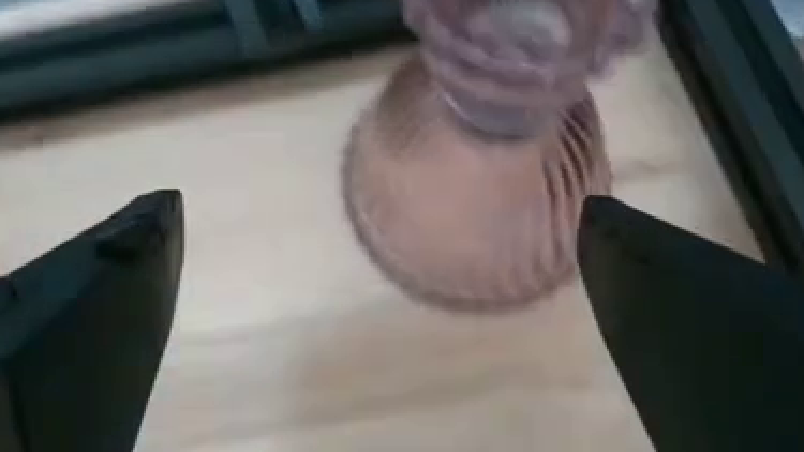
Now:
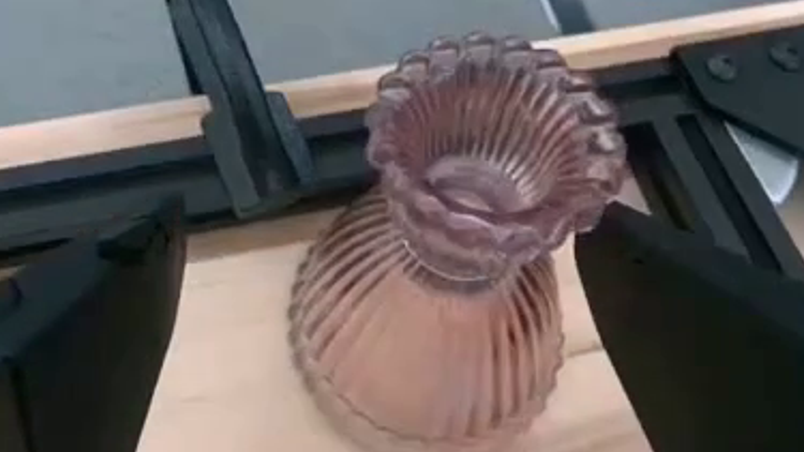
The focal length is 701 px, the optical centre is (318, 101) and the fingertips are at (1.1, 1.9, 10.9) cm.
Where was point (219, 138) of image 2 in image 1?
out of view
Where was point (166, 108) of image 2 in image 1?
out of view
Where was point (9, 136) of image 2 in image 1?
[43, 6]
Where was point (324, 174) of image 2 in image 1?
[333, 21]
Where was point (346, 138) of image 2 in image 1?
out of view
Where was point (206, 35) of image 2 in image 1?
out of view
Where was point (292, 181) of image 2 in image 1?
[298, 26]
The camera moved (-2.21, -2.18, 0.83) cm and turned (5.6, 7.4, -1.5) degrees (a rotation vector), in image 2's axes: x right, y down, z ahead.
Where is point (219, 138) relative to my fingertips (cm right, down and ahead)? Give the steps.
Same point in image 1: out of view, so can't triangulate
Depth ≈ 18.1 cm
Right of the camera = (x − centre x) × depth / focal length = (219 − 318) × 18.1 / 701 = -2.6 cm
Down from the camera = (y − centre y) × depth / focal length = (138 − 101) × 18.1 / 701 = 1.0 cm
Offset = (right, down, depth) − fingertips = (-2.6, 1.0, 18.1) − (1.1, 1.9, 10.9) = (-3.7, -0.9, 7.2) cm
If I closed now, would that point be between the fingertips? no
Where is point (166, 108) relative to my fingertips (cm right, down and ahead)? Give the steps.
Same point in image 1: out of view, so can't triangulate
Depth ≈ 21.5 cm
Right of the camera = (x − centre x) × depth / focal length = (166 − 318) × 21.5 / 701 = -4.7 cm
Down from the camera = (y − centre y) × depth / focal length = (108 − 101) × 21.5 / 701 = 0.2 cm
Offset = (right, down, depth) − fingertips = (-4.7, 0.2, 21.5) − (1.1, 1.9, 10.9) = (-5.8, -1.7, 10.6) cm
If I closed now, would that point be between the fingertips? no
